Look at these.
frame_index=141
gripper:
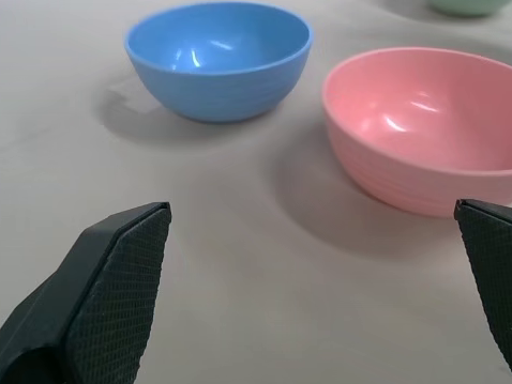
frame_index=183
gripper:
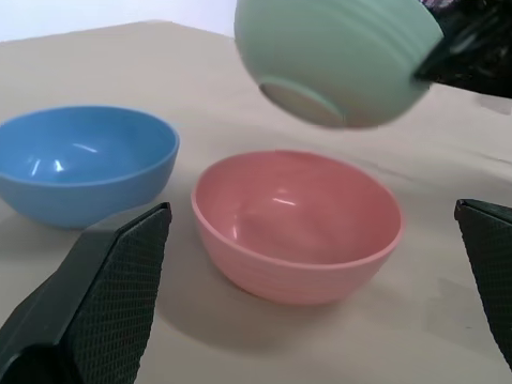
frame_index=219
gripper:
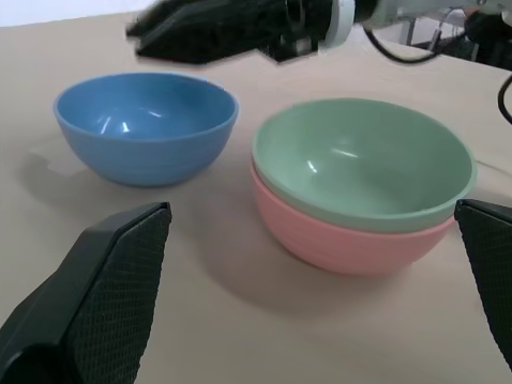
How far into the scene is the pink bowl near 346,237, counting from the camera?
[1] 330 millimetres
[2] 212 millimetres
2
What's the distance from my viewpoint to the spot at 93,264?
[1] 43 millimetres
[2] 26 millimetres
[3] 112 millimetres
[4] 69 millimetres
4
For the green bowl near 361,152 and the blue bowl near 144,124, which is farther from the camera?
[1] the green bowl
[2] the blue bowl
2
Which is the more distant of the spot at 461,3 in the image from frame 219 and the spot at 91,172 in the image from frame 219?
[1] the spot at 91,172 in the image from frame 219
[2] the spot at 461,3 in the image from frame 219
1
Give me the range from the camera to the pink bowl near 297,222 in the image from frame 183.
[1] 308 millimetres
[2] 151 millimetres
1
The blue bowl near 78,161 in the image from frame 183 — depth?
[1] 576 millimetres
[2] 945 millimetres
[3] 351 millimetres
3
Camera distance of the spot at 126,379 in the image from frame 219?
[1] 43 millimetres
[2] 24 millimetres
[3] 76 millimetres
3
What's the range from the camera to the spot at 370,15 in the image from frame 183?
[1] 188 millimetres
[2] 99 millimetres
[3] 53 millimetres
1
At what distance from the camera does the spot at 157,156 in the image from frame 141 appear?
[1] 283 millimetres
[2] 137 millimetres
1
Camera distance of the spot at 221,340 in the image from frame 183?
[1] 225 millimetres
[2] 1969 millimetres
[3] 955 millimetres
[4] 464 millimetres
1
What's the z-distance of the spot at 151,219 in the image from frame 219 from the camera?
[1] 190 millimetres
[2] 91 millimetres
2
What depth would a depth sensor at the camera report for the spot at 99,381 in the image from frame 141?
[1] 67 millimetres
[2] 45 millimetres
1
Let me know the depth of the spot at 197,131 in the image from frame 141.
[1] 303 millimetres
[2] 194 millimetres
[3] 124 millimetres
1
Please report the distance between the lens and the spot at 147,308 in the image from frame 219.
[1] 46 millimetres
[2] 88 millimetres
2
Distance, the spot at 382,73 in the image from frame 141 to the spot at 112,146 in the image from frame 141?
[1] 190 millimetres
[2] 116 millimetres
1
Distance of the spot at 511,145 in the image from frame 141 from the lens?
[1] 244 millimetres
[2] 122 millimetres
1
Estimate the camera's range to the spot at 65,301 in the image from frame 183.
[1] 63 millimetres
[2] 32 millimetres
1
